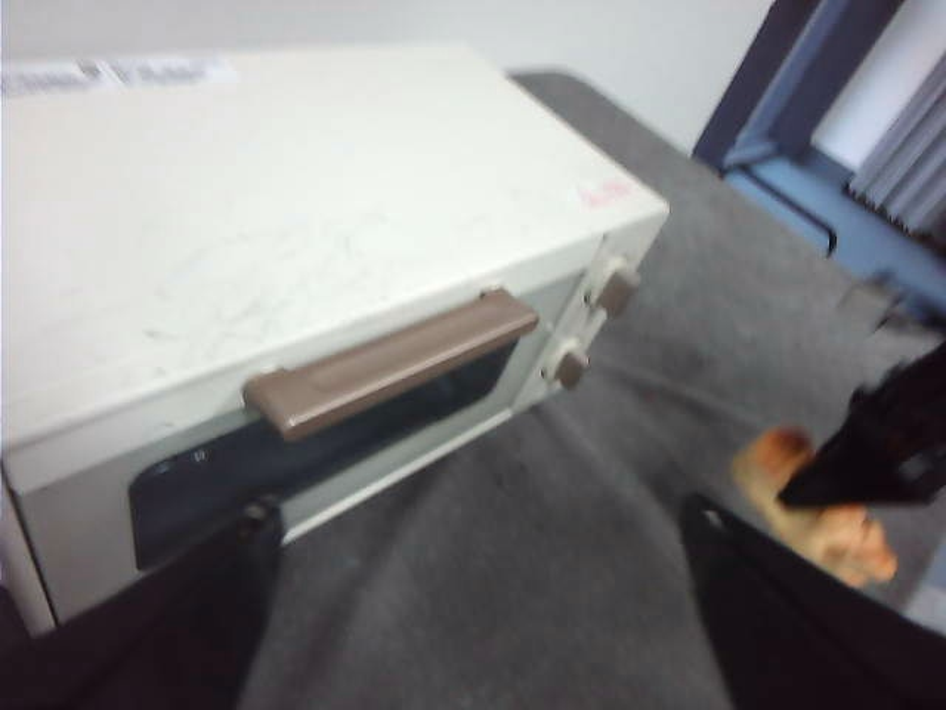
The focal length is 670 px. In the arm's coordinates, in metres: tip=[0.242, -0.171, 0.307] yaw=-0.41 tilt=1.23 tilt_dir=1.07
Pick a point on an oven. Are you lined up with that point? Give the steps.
Oven: pixel (297, 252)
Going straight down, the gripper lands at: (416, 693)
Offset right in the image ~ -0.064 m
Offset up in the image ~ 0.163 m
Image right, in the arm's axes = (cos(yaw), sin(yaw)) = (cos(-0.41), sin(-0.41)) = (0.917, -0.399)
Image up, in the arm's axes = (-sin(yaw), cos(yaw)) = (0.399, 0.917)
Move = offset right * image right + offset up * image up = -0.064 * (0.917, -0.399) + 0.163 * (0.399, 0.917) = (0.006, 0.175) m
Target = tip + move = (0.242, -0.171) + (0.006, 0.175) = (0.248, 0.004) m
Length of the move = sqrt(0.006**2 + 0.175**2) = 0.175 m
Lined up (within 0.02 m)? 0.175 >= 0.02, so no
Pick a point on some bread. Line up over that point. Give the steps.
Bread: pixel (821, 511)
Going straight down, the gripper lands at: (416, 693)
Offset right in the image ~ 0.260 m
Offset up in the image ~ 0.180 m
Image right, in the arm's axes = (cos(yaw), sin(yaw)) = (cos(-0.41), sin(-0.41)) = (0.917, -0.399)
Image up, in the arm's axes = (-sin(yaw), cos(yaw)) = (0.399, 0.917)
Move = offset right * image right + offset up * image up = 0.260 * (0.917, -0.399) + 0.180 * (0.399, 0.917) = (0.310, 0.061) m
Target = tip + move = (0.242, -0.171) + (0.310, 0.061) = (0.552, -0.110) m
Length of the move = sqrt(0.310**2 + 0.061**2) = 0.316 m
Lined up before moving (within 0.02 m)? 0.316 >= 0.02, so no
